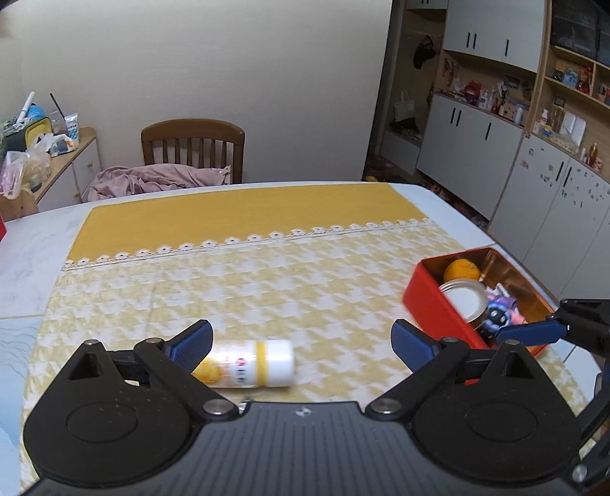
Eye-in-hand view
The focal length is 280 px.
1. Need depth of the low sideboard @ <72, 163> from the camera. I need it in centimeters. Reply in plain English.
The low sideboard @ <72, 163> lies at roughly 65.5 cm from the camera.
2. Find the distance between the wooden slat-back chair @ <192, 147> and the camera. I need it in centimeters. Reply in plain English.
The wooden slat-back chair @ <192, 147> has a depth from the camera of 104.5 cm.
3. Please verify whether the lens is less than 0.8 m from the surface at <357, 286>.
yes
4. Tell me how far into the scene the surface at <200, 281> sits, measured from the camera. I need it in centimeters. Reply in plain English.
From where the picture was taken, the surface at <200, 281> is about 35.6 cm away.
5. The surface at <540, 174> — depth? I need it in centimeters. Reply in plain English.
The surface at <540, 174> is at a depth of 140.2 cm.
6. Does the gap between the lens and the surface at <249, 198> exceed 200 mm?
yes
